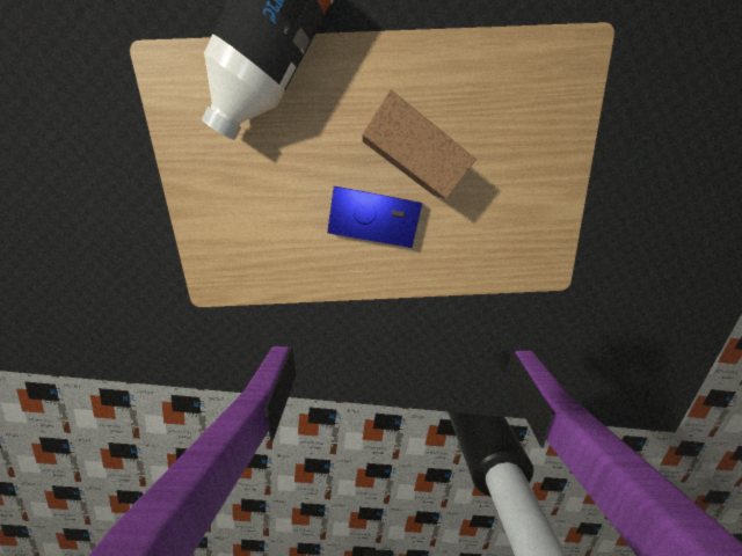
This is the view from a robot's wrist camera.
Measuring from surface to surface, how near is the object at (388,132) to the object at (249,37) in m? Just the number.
0.080
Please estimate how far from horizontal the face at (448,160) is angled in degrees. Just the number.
0
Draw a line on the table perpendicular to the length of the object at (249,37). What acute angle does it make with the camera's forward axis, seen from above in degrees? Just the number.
55
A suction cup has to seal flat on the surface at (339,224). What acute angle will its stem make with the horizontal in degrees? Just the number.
90
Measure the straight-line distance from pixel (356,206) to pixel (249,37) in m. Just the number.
0.164
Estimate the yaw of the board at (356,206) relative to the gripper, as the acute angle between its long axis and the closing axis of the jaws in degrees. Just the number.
10
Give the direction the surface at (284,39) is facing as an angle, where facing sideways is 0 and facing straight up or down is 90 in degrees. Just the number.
44
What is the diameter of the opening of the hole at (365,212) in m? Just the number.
0.025
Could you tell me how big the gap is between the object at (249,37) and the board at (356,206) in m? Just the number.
0.087
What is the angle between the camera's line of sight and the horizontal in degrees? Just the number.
72
